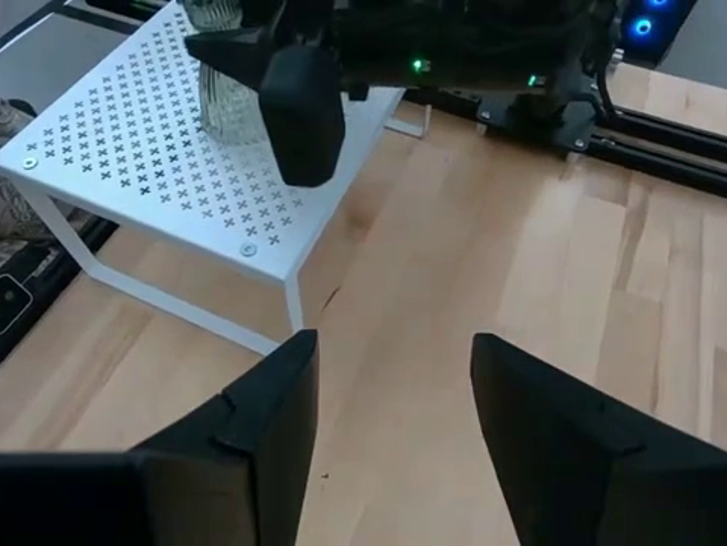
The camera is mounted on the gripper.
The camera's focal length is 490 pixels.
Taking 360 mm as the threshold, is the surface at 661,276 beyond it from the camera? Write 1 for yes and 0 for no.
1
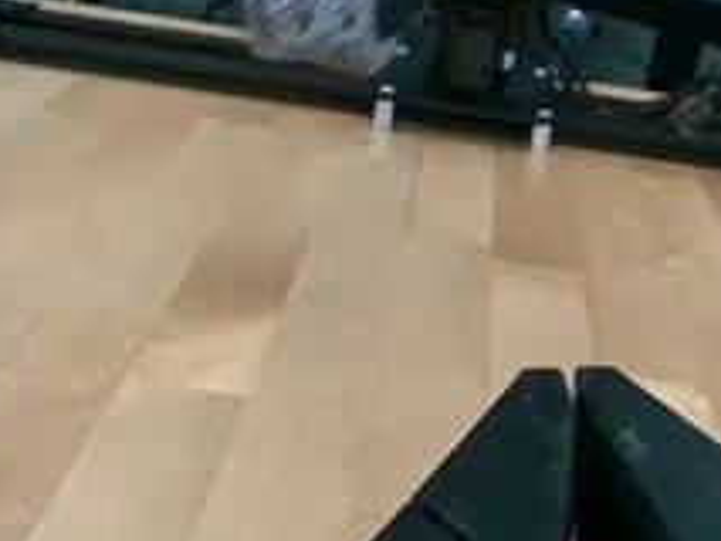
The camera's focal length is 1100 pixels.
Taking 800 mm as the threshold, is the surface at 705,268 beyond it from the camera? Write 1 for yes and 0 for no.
0
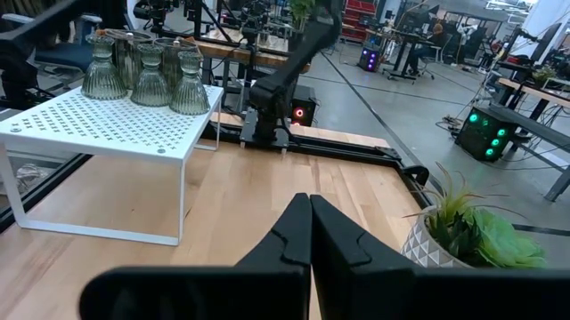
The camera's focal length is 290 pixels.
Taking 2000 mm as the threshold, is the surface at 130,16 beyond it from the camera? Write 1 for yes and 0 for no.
0
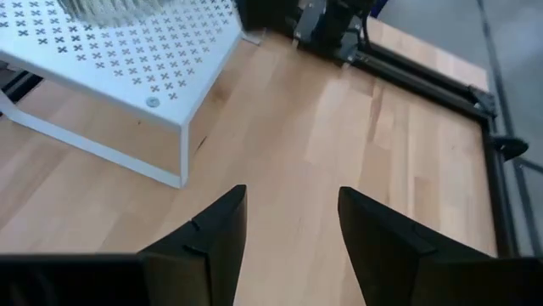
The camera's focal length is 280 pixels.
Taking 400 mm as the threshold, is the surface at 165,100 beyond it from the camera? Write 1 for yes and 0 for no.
0
